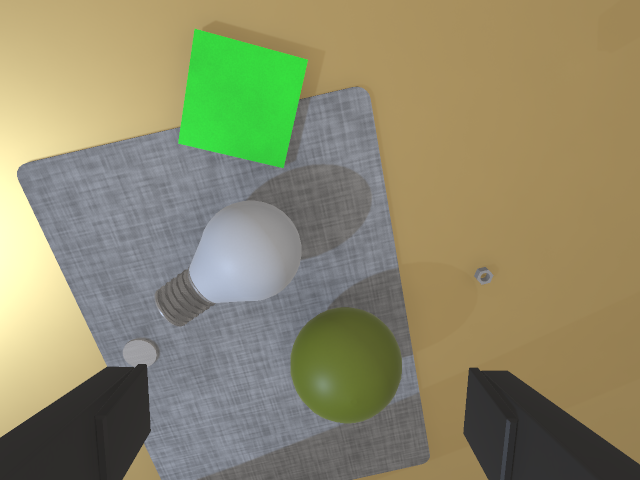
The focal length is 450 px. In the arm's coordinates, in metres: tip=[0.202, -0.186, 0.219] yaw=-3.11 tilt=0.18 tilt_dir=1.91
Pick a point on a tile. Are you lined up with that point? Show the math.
Tile: pixel (240, 99)
Where the gripper would land: (295, 195)
Error right in the picture ≈ -0.028 m
Error up in the picture ≈ 0.054 m
Picture right, in the arm's axes = (cos(yaw), sin(yaw)) = (cos(-3.11), sin(-3.11)) = (-1.000, -0.032)
Picture up, in the arm's axes = (-sin(yaw), cos(yaw)) = (0.032, -1.000)
Move = error right · picture right + error up · picture up = -0.028 · (-1.000, -0.032) + 0.054 · (0.032, -1.000) = (0.030, -0.053) m
Goal = tip + move = (0.202, -0.186) + (0.030, -0.053) = (0.232, -0.239) m
Distance to move = √(0.030² + (-0.053)²) = 0.061 m
Lined up (within 0.02 m)? 0.061 ≥ 0.02, so no
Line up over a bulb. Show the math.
Bulb: pixel (234, 262)
Where the gripper would land: (295, 195)
Error right in the picture ≈ -0.030 m
Error up in the picture ≈ -0.019 m
Picture right, in the arm's axes = (cos(yaw), sin(yaw)) = (cos(-3.11), sin(-3.11)) = (-1.000, -0.032)
Picture up, in the arm's axes = (-sin(yaw), cos(yaw)) = (0.032, -1.000)
Move = error right · picture right + error up · picture up = -0.030 · (-1.000, -0.032) + (-0.019) · (0.032, -1.000) = (0.029, 0.020) m
Goal = tip + move = (0.202, -0.186) + (0.029, 0.020) = (0.231, -0.166) m
Distance to move = √(0.029² + 0.020²) = 0.035 m
Lined up before the move (within 0.02 m)? 0.035 ≥ 0.02, so no
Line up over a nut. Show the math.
Nut: pixel (486, 277)
Where the gripper would land: (295, 195)
Error right in the picture ≈ 0.125 m
Error up in the picture ≈ -0.055 m
Picture right, in the arm's axes = (cos(yaw), sin(yaw)) = (cos(-3.11), sin(-3.11)) = (-1.000, -0.032)
Picture up, in the arm's axes = (-sin(yaw), cos(yaw)) = (0.032, -1.000)
Move = error right · picture right + error up · picture up = 0.125 · (-1.000, -0.032) + (-0.055) · (0.032, -1.000) = (-0.127, 0.051) m
Goal = tip + move = (0.202, -0.186) + (-0.127, 0.051) = (0.075, -0.135) m
Distance to move = √((-0.127)² + 0.051²) = 0.137 m
Lined up before the move (within 0.02 m)? 0.137 ≥ 0.02, so no
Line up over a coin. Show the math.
Coin: pixel (139, 352)
Where the gripper would land: (295, 195)
Error right in the picture ≈ -0.100 m
Error up in the picture ≈ -0.106 m
Picture right, in the arm's axes = (cos(yaw), sin(yaw)) = (cos(-3.11), sin(-3.11)) = (-1.000, -0.032)
Picture up, in the arm's axes = (-sin(yaw), cos(yaw)) = (0.032, -1.000)
Move = error right · picture right + error up · picture up = -0.100 · (-1.000, -0.032) + (-0.106) · (0.032, -1.000) = (0.097, 0.109) m
Goal = tip + move = (0.202, -0.186) + (0.097, 0.109) = (0.299, -0.077) m
Distance to move = √(0.097² + 0.109²) = 0.146 m
Lined up before the move (within 0.02 m)? 0.146 ≥ 0.02, so no
